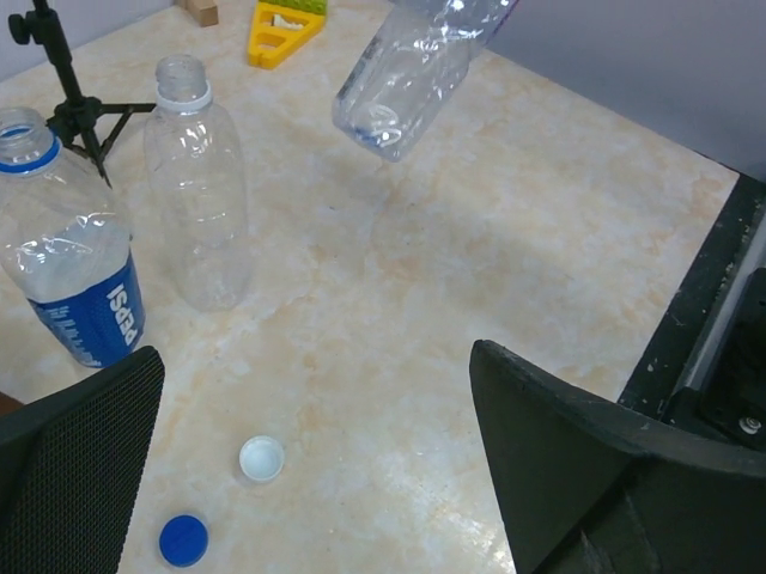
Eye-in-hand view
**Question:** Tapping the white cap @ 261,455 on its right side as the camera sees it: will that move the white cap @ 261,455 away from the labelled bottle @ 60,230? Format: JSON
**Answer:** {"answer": "no"}

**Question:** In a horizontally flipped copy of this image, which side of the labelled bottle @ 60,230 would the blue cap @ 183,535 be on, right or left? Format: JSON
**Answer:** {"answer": "left"}

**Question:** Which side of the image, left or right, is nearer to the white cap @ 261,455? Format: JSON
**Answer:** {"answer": "left"}

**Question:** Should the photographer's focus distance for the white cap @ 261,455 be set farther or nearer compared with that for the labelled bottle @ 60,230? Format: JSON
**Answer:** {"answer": "farther"}

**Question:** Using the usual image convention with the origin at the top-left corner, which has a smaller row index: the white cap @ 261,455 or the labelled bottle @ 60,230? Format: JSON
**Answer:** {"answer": "the labelled bottle"}

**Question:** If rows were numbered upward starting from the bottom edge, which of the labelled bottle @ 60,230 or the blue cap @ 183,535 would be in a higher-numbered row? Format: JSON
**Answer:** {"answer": "the labelled bottle"}

